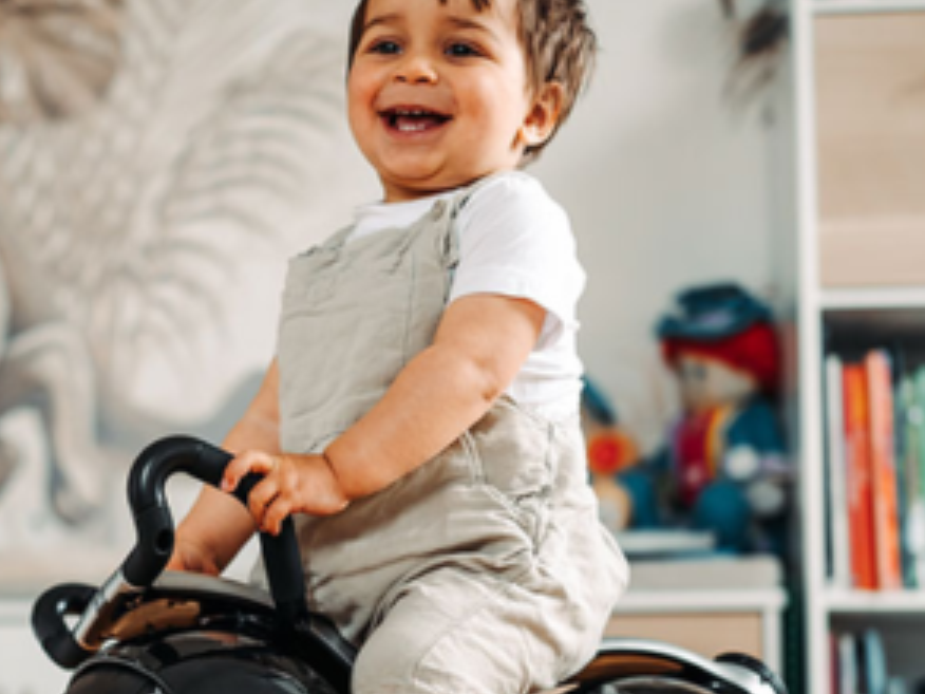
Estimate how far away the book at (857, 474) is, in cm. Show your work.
Endpoints: (853, 362), (864, 589)
Physical size: about 27.9 cm
Size in the image = sqrt((864 - 853)^2 + (589 - 362)^2) = 227 px
Focal length: about 2060 px
Depth = focal length * physical size / size in the image = 2060 * 27.9 / 227 = 253.2 cm
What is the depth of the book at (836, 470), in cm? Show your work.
Endpoints: (830, 354), (841, 587)
Physical size: about 28.7 cm
Size in the image = sqrt((841 - 830)^2 + (587 - 354)^2) = 233 px
Depth = focal length * physical size / size in the image = 2060 * 28.7 / 233 = 253.7 cm
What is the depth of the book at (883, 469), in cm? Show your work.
Endpoints: (879, 349), (891, 590)
Physical size: about 29.7 cm
Size in the image = sqrt((891 - 879)^2 + (590 - 349)^2) = 241 px
Depth = focal length * physical size / size in the image = 2060 * 29.7 / 241 = 253.9 cm
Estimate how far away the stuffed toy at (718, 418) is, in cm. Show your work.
Endpoints: (737, 283), (676, 527)
Physical size: about 34.2 cm
Size in the image = sqrt((737 - 676)^2 + (527 - 283)^2) = 252 px
Depth = focal length * physical size / size in the image = 2060 * 34.2 / 252 = 279.6 cm
